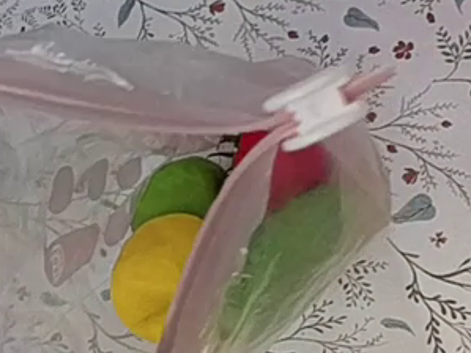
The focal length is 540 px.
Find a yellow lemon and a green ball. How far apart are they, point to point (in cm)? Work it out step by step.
Yellow lemon: at (153, 256), depth ~ 28.6 cm
Green ball: at (185, 188), depth ~ 33.6 cm
Gap across the image ~ 3.6 cm
Depth gap = 33.6 - 28.6 = 5.0 cm
Straight-line distance = sqrt(gap across the image**2 + depth gap**2) = sqrt(3.6**2 + 5.0**2) = 6.2 cm
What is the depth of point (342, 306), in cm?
33.9
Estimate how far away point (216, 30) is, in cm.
46.7
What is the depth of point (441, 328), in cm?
30.6
